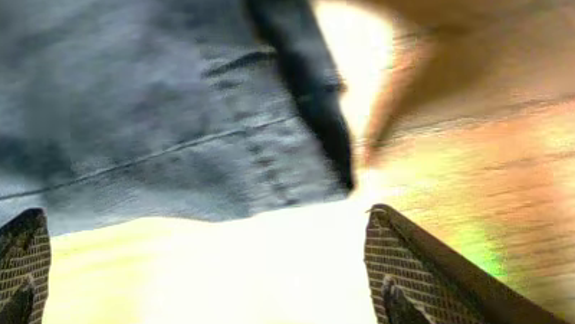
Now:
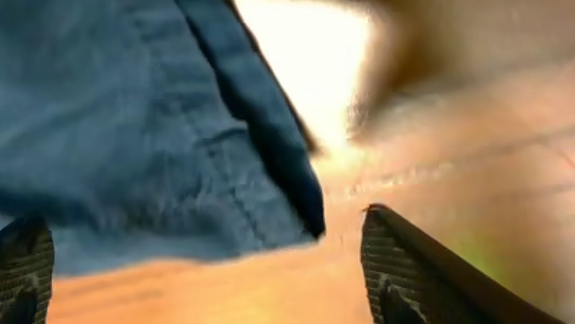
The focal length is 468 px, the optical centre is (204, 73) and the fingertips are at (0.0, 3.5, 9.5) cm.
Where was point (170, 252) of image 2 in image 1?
[163, 207]
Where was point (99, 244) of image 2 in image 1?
[75, 197]
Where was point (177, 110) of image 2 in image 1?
[182, 29]
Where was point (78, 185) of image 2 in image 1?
[51, 125]
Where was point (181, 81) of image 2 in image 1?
out of view
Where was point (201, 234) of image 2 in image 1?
[204, 184]
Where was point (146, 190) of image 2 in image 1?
[136, 132]
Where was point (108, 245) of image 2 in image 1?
[86, 199]
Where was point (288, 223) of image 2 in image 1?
[316, 172]
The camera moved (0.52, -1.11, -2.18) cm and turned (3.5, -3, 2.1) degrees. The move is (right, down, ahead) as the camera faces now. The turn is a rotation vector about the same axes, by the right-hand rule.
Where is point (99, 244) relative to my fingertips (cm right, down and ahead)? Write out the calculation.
Match in image 1: (75, 197)
Lens distortion: small
With the camera's turn undone = (75, 197) rotated by (-3.5, 3, -2.1) degrees = (104, 231)
Parallax in y = 231 - 244 = -13 px
Pixels from centre = 231 - 73 = 158 px
Depth = (focal length * move down - pixels from centre * move ahead) / parallax = (468 * (-1.11) - 158 * (-2.18)) / (-13) = (-519.48 - (-344.44)) / (-13) = -175.04 / (-13) = 13.5 cm
Right of the camera = (x - centre x) * depth / focal length = (99 - 204) * 13.5 / 468 = -3.0 cm
Down from the camera = (y - centre y) * depth / focal length = (244 - 73) * 13.5 / 468 = 4.9 cm
Offset = (right, down, depth) - fingertips = (-3.0, 4.9, 13.5) - (0.0, 3.5, 9.5) = (-3.0, 1.4, 4.0) cm
Between the fingers? no
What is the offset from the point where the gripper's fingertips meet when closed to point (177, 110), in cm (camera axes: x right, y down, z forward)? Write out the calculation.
Match in image 1: (182, 29)
Lens distortion: small
With the camera's turn undone = (182, 29) rotated by (-3.5, 3, -2.1) degrees = (205, 58)
Parallax in y = 58 - 110 = -52 px
Pixels from centre = 58 - 73 = -15 px
Depth = (focal length * move down - pixels from centre * move ahead) / parallax = (468 * (-1.11) - (-15) * (-2.18)) / (-52) = (-519.48 - 32.7) / (-52) = -552.18 / (-52) = 10.6 cm
Right of the camera = (x - centre x) * depth / focal length = (177 - 204) * 10.6 / 468 = -0.6 cm
Down from the camera = (y - centre y) * depth / focal length = (110 - 73) * 10.6 / 468 = 0.8 cm
Offset = (right, down, depth) - fingertips = (-0.6, 0.8, 10.6) - (0.0, 3.5, 9.5) = (-0.6, -2.7, 1.1) cm
Between the fingers? no
